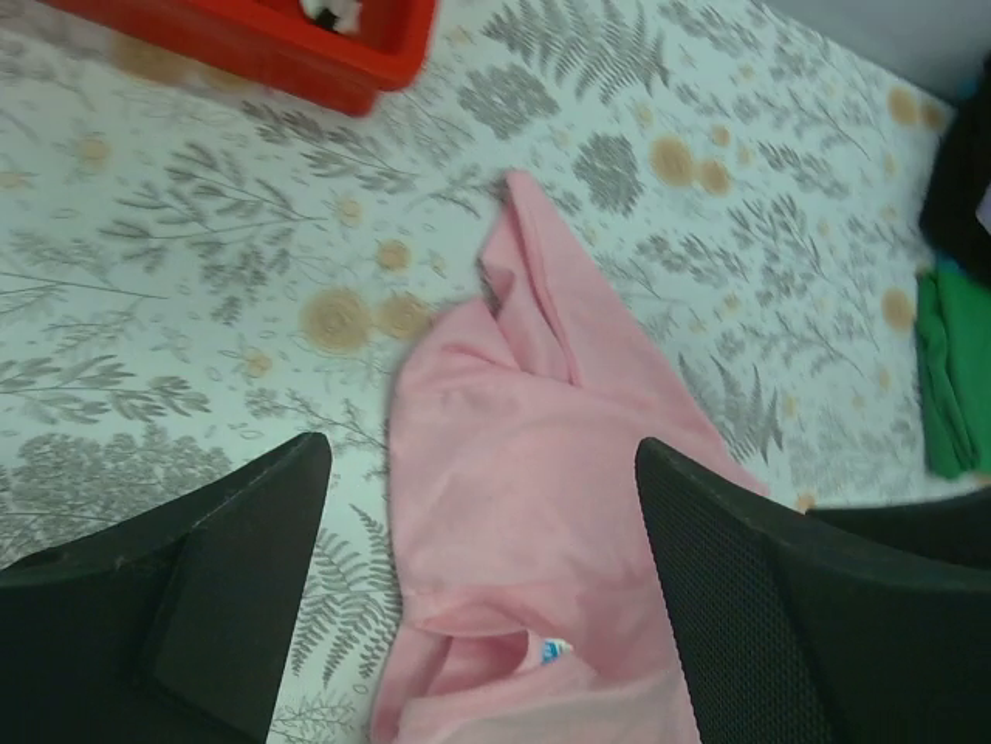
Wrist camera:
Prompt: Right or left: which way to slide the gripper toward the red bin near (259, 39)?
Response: left

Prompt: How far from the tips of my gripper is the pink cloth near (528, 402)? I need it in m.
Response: 0.244

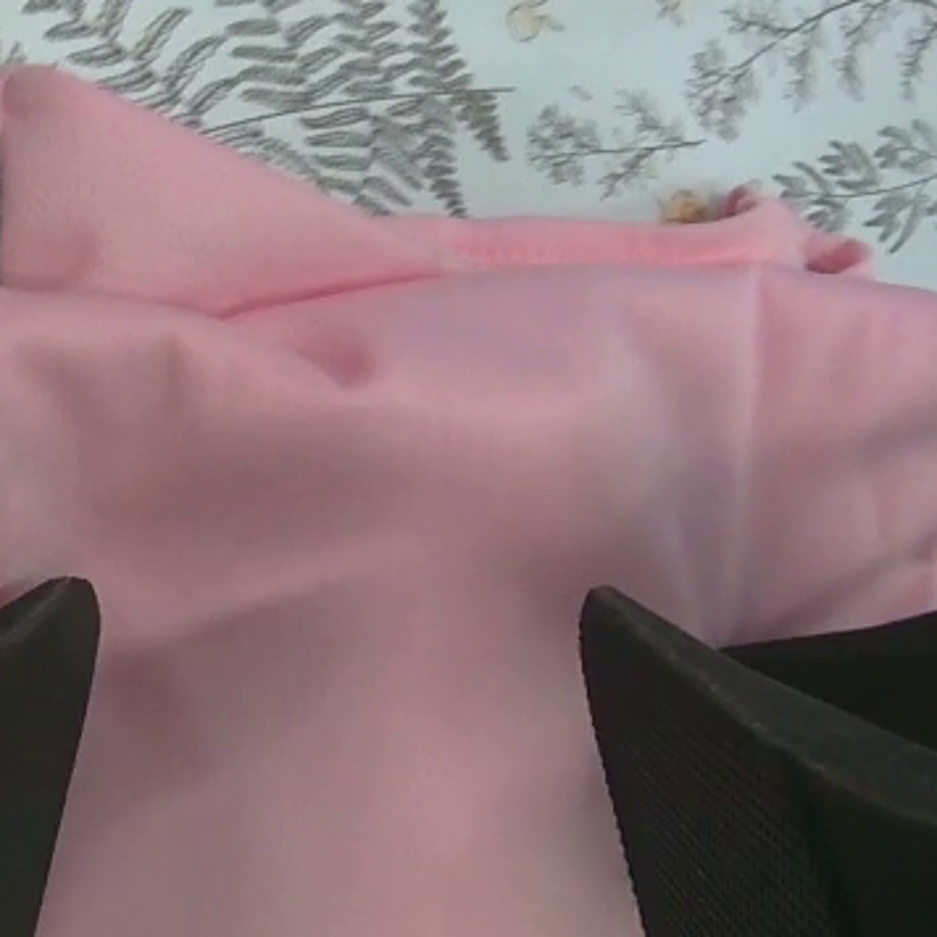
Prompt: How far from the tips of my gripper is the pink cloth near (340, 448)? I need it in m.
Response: 0.040

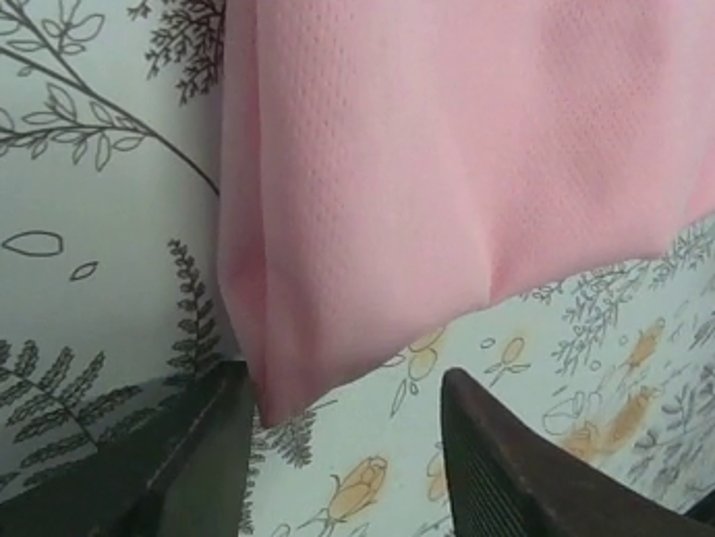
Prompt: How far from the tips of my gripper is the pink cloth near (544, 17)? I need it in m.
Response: 0.077

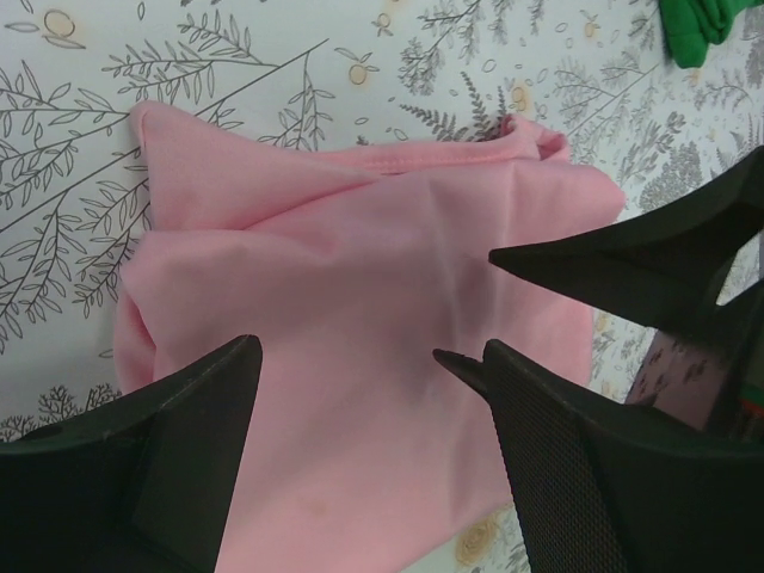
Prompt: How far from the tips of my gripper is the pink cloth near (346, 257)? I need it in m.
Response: 0.057

